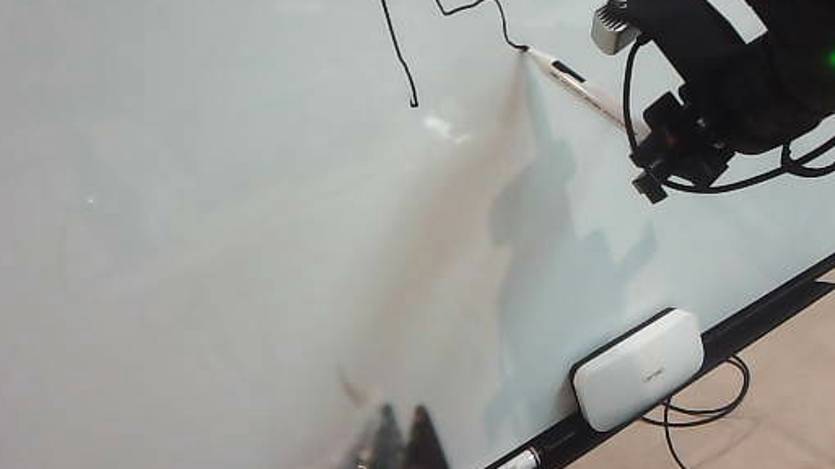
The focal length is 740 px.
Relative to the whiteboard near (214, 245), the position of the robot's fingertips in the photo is lower.
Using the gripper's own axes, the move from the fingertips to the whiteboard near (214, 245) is 0.165 metres left, 0.222 metres down and 0.330 metres forward.
